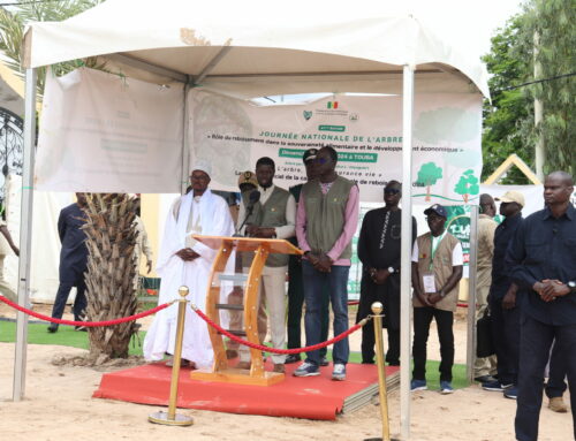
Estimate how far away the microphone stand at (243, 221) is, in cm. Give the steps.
Edges: (245, 207), (238, 236)
Physical size ~ 27.4 cm
Apparent size = sqrt((245 - 238)**2 + (236 - 207)**2) = 30 px
Focal length ~ 920 px
Depth = focal length * physical size / apparent size = 920 * 27.4 / 30 = 840.3 cm
